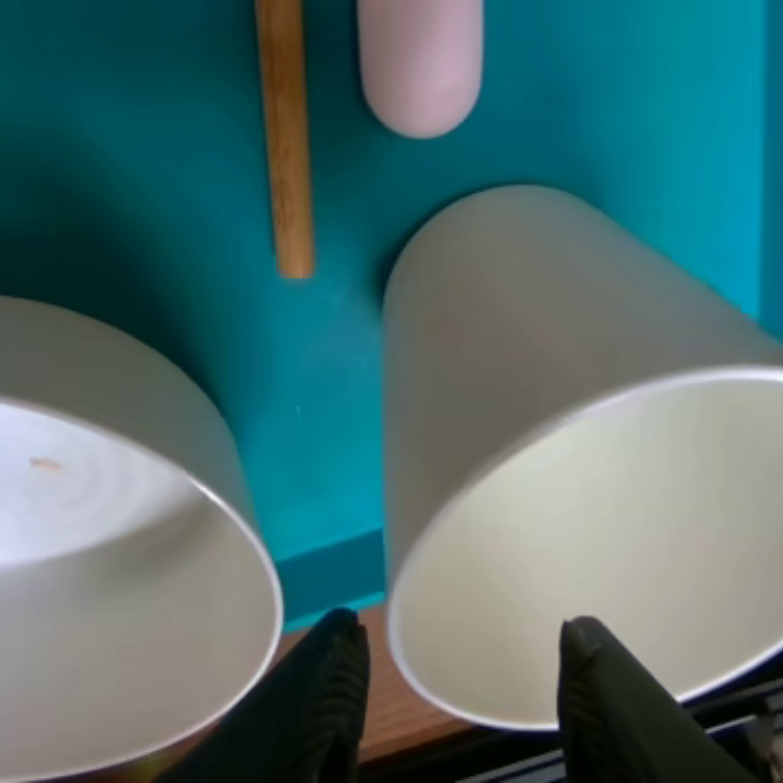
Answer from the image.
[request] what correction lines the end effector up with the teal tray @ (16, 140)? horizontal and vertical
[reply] Left 79 mm and up 58 mm.
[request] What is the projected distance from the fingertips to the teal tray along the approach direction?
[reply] 61 mm.
